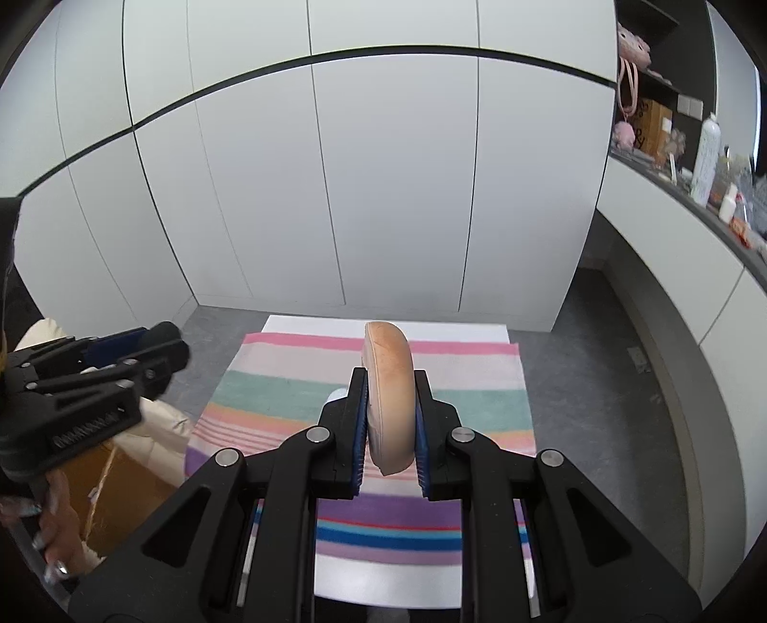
Operator: hey, quick one: if someone slid the beige cushion puff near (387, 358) over to the striped cloth near (273, 392), would it be getting closer to the camera or farther from it?
Robot: Farther.
Operator: Is the beige cushion puff less wide than 4 centimeters?
Robot: Yep.
